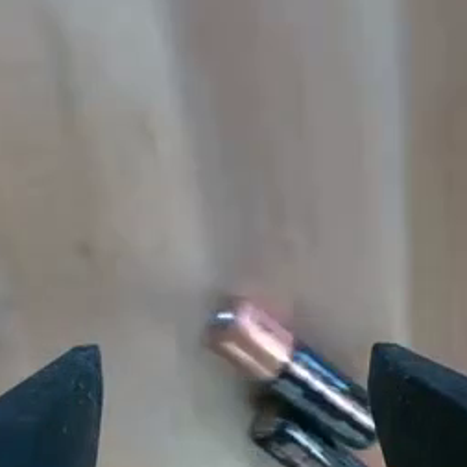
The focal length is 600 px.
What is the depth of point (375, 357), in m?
0.105
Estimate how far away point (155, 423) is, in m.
0.157
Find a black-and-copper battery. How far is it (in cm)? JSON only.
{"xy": [251, 338], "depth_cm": 14.3}
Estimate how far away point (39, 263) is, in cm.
13.5
